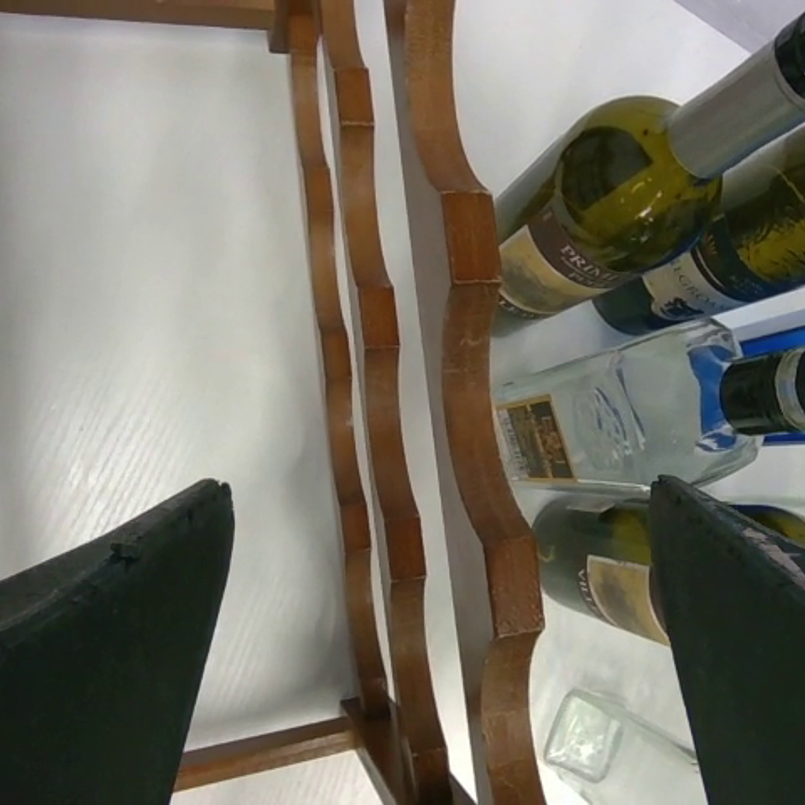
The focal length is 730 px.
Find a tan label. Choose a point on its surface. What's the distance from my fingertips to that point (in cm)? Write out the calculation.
Where the fingertips would meet: at (438, 495), depth ≈ 14.9 cm
Tan label: at (532, 435), depth ≈ 37.5 cm
Forward = object depth - fingertip depth = 37.5 - 14.9 = 22.6 cm
Right of the fingertips ≈ 4.6 cm
Down from the fingertips ≈ -0.3 cm
Total distance = √(forward² + right² + down²) = √(22.6² + 4.6² + (-0.3)²) = 23.1 cm
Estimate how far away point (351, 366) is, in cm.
41.6
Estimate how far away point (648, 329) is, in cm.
48.9
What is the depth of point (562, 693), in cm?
47.3
